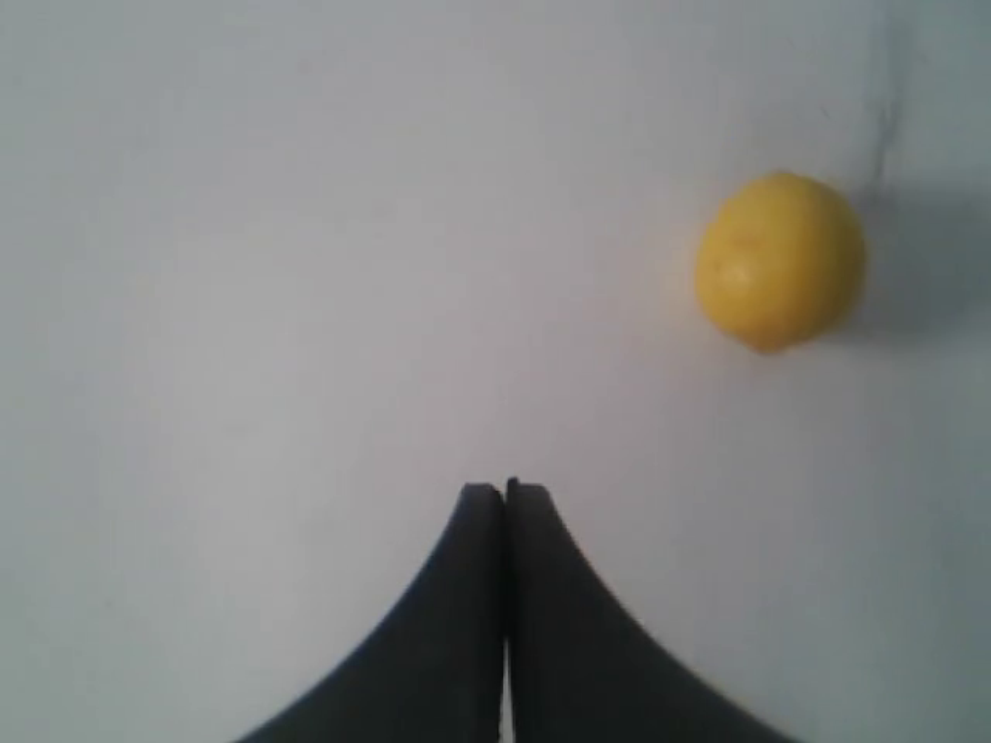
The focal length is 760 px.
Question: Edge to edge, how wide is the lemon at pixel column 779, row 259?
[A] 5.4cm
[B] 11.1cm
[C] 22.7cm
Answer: [A]

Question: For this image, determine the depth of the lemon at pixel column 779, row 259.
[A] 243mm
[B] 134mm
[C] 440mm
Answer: [A]

